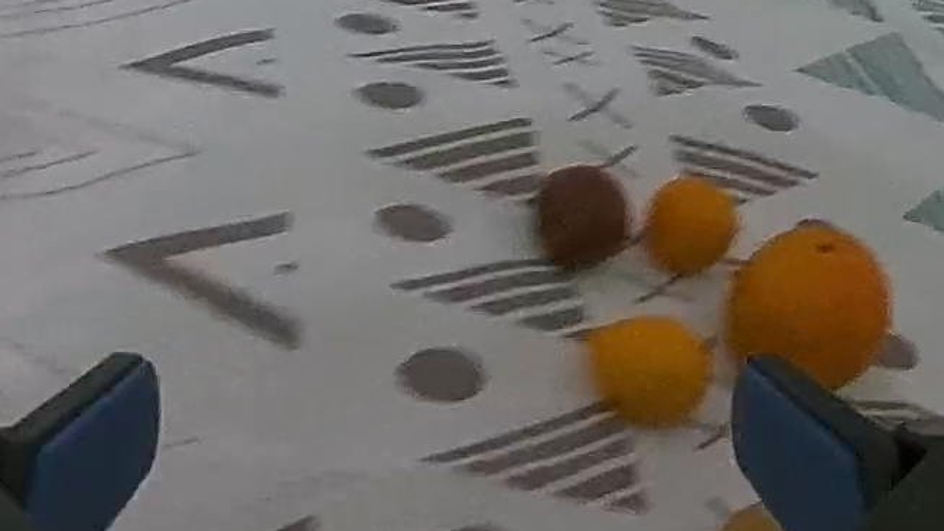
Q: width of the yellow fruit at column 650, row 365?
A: 0.026 m
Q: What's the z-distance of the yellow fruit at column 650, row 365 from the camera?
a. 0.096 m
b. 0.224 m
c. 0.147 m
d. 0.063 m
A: b. 0.224 m
